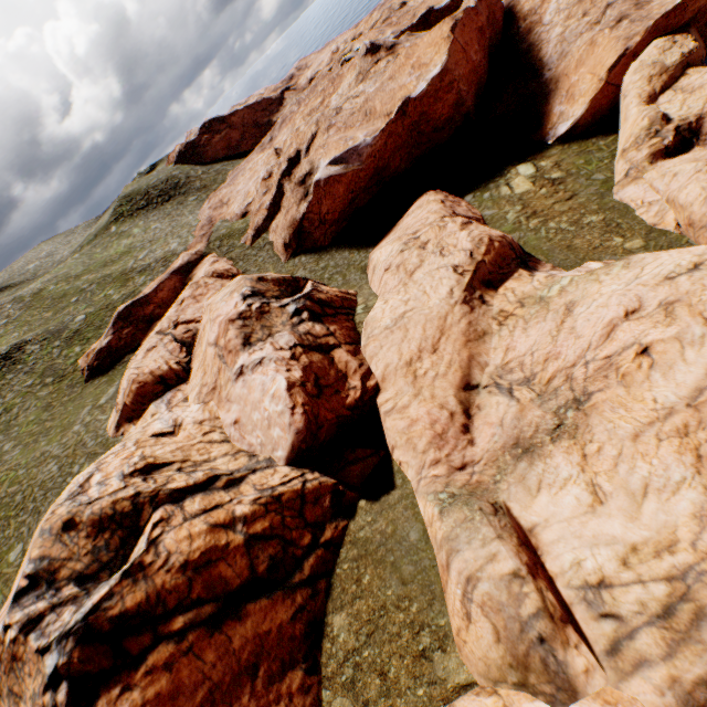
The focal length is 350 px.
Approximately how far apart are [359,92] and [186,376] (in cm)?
3831

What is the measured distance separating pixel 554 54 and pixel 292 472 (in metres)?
45.5

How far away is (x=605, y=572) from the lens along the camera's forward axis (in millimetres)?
11180

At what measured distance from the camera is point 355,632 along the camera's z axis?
1373 cm

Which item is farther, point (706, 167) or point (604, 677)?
point (706, 167)

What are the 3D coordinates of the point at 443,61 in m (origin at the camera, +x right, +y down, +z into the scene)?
(8.19, -26.58, 32.16)

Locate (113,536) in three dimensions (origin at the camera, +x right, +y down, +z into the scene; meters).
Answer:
(-9.94, 7.56, 14.62)

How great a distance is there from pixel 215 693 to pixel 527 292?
21621 mm

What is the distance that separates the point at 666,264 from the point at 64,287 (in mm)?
63112

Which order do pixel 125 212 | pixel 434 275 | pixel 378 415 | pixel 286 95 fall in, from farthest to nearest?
pixel 286 95 > pixel 125 212 > pixel 434 275 > pixel 378 415

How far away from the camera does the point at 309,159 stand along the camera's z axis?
35062 millimetres

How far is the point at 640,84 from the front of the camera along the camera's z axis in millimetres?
25453

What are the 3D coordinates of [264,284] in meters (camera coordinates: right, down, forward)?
(-6.28, -4.88, 24.97)

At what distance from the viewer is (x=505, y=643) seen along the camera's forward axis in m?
11.0

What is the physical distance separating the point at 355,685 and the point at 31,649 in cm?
1124

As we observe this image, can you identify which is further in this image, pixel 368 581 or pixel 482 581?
pixel 368 581

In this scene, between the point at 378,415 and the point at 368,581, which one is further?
the point at 378,415

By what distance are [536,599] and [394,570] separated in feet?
18.3

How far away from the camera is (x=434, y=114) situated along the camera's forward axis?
34.6 metres

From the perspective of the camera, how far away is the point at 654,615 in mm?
9922

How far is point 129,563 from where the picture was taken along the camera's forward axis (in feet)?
43.9

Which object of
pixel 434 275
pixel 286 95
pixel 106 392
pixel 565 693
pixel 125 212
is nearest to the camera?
pixel 565 693

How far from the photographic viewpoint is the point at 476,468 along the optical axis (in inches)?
628
